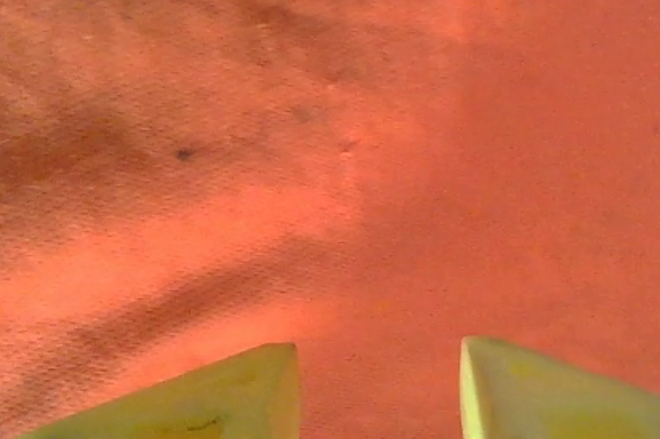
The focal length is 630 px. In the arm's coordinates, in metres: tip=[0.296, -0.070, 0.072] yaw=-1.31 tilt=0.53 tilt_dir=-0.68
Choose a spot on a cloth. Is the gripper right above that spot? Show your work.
Cloth: pixel (375, 61)
Spot straight below the gripper: (272, 260)
Gap right in the picture ≈ 0.026 m
Gap up in the picture ≈ 0.045 m
Picture right, in the arm's axes = (cos(yaw), sin(yaw)) = (cos(-1.31), sin(-1.31)) = (0.258, -0.966)
Picture up, in the arm's axes = (-sin(yaw), cos(yaw)) = (0.966, 0.258)
Move = gap right × picture right + gap up × picture up = 0.026 × (0.258, -0.966) + 0.045 × (0.966, 0.258) = (0.050, -0.014) m
Goal = tip + move = (0.296, -0.070) + (0.050, -0.014) = (0.346, -0.084) m
Distance to move = √(0.050² + (-0.014)²) = 0.052 m
Lined up (within 0.02 m)? 0.052 ≥ 0.02, so no
